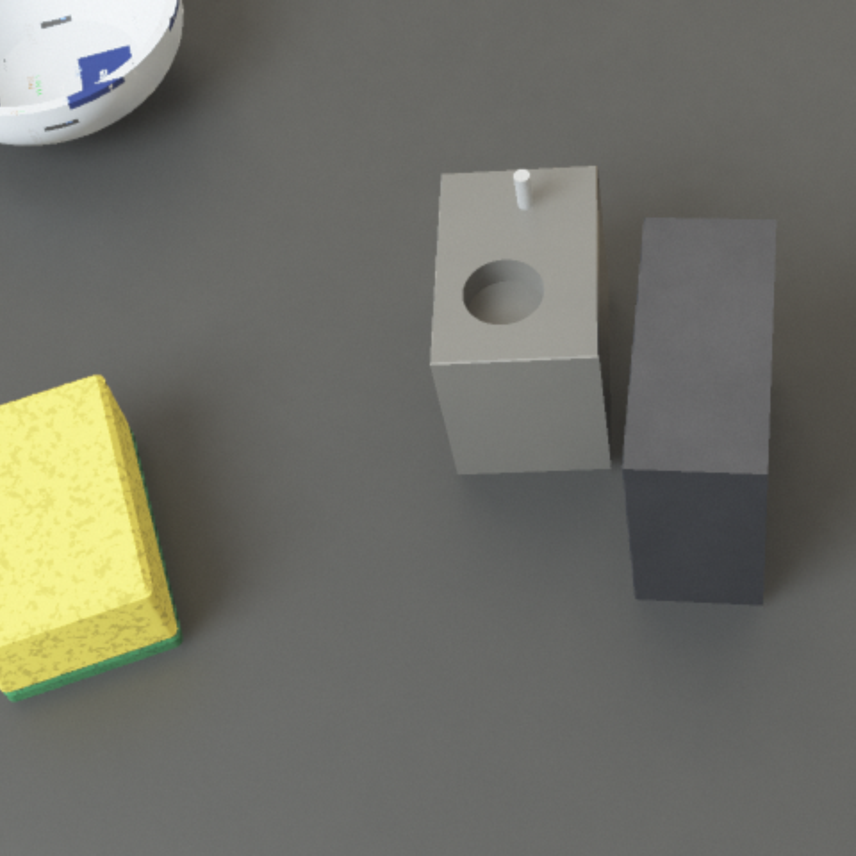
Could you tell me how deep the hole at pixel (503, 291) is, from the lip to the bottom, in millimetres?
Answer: 11
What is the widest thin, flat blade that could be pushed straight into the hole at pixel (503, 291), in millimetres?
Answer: 25
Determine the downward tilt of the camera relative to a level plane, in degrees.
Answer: 55
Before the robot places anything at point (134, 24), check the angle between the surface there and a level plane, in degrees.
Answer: 34
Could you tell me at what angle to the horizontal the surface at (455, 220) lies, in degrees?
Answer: 0
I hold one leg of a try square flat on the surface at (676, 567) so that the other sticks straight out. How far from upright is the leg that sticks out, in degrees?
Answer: 90
